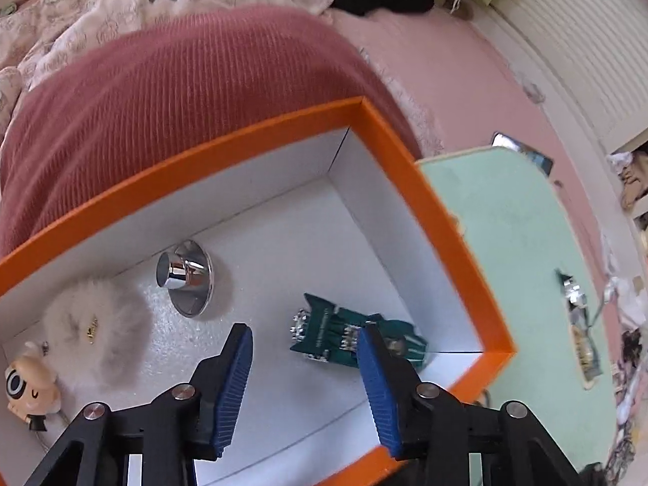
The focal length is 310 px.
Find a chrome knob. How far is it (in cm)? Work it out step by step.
Location: (184, 277)
Endpoints: (169, 250), (207, 304)
Apparent size = √((207 - 169)² + (304 - 250)²) = 66 px
Real size ≈ 3.1 cm
Depth = focal length · real size / apparent size = 310 · 3.1 / 66 = 14.6 cm
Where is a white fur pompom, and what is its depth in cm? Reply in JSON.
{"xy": [96, 330], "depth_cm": 11.1}
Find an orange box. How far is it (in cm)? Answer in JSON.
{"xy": [446, 239], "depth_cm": 11.1}
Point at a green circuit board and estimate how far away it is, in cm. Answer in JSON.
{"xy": [334, 335], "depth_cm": 14.6}
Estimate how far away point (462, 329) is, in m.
0.12
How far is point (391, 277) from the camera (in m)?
0.17
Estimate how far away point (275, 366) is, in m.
0.14
